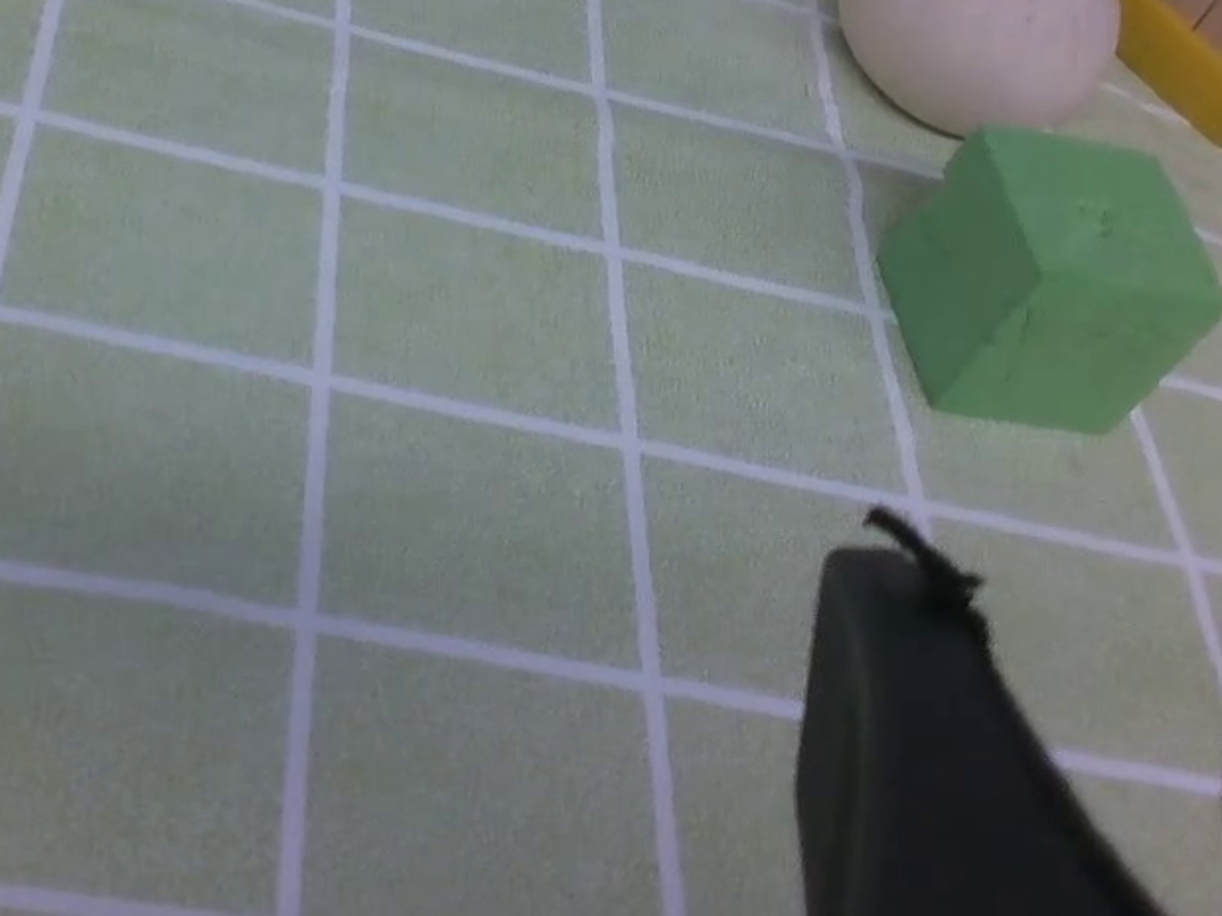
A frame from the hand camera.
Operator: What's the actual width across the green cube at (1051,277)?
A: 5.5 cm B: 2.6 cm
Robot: A
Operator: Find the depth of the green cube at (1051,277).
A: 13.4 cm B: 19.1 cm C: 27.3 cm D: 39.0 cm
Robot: C
